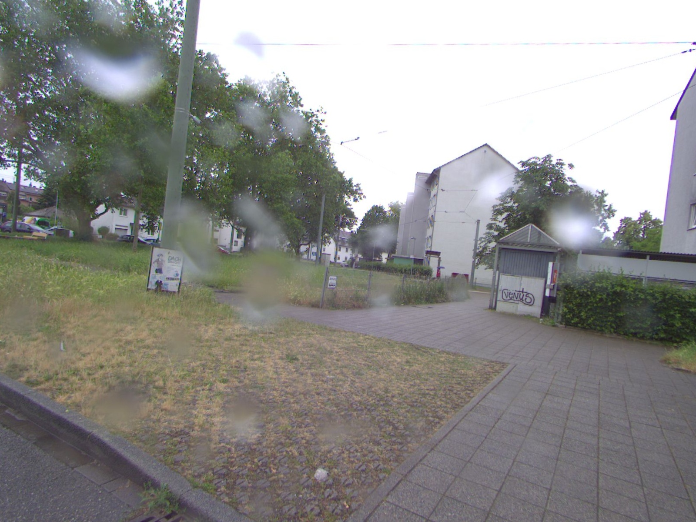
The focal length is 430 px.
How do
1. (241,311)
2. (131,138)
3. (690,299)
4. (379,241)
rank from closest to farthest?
(241,311) < (690,299) < (131,138) < (379,241)

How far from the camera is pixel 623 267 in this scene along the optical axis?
12.6 m

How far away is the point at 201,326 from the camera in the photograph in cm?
738

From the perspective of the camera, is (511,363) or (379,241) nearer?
(511,363)

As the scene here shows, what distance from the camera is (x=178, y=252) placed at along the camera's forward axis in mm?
9257

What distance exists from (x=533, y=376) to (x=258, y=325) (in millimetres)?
4855

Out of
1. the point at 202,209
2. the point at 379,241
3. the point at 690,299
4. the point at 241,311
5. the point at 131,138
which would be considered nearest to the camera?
the point at 241,311

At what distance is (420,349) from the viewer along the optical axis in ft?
24.8

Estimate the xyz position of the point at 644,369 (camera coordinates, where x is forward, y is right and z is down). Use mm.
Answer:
(7643, 5381, 1885)

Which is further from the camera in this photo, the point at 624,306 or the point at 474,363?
the point at 624,306

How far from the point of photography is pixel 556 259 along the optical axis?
1586cm

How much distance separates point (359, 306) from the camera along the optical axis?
13.1m

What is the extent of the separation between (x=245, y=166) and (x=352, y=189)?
12649 mm

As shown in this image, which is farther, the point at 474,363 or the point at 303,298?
the point at 303,298

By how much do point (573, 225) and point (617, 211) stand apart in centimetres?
3795

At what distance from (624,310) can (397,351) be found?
315 inches

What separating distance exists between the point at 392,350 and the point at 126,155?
20282 millimetres

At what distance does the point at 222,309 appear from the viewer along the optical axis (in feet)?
31.4

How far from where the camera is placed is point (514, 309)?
15614 millimetres

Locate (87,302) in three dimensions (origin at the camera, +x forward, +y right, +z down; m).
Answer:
(7.39, -4.45, 0.68)

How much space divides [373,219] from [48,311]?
7006cm

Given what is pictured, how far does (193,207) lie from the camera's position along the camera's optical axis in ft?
121

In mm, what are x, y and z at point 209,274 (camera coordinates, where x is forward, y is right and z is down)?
(16622, -5315, 506)
